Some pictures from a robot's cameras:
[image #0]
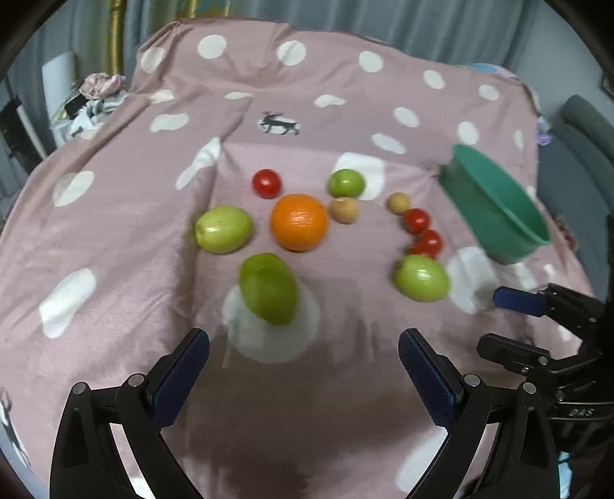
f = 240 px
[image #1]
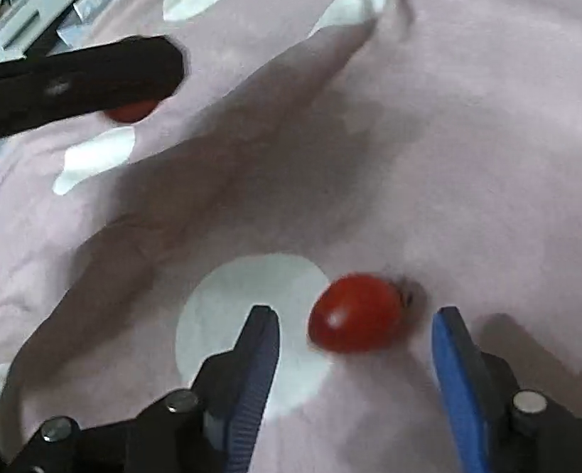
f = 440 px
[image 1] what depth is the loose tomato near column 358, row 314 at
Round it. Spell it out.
thirteen centimetres
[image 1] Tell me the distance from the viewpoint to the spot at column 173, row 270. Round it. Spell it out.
nineteen centimetres
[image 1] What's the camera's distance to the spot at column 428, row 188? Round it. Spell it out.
seventeen centimetres
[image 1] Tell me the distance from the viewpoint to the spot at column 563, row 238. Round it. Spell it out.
thirteen centimetres
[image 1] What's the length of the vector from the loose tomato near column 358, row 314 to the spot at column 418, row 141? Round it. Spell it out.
nine centimetres
